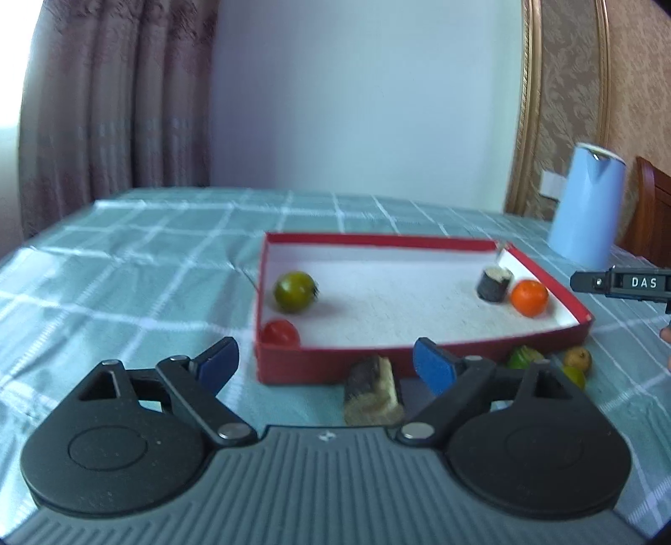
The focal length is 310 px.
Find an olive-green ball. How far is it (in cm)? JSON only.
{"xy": [295, 291], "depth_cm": 24.5}
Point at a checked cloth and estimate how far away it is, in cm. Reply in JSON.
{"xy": [126, 259], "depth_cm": 31.0}
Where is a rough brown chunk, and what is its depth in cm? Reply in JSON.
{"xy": [371, 392], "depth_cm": 15.6}
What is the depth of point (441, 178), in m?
1.085
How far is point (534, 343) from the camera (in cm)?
20.4
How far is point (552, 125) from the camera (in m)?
0.801
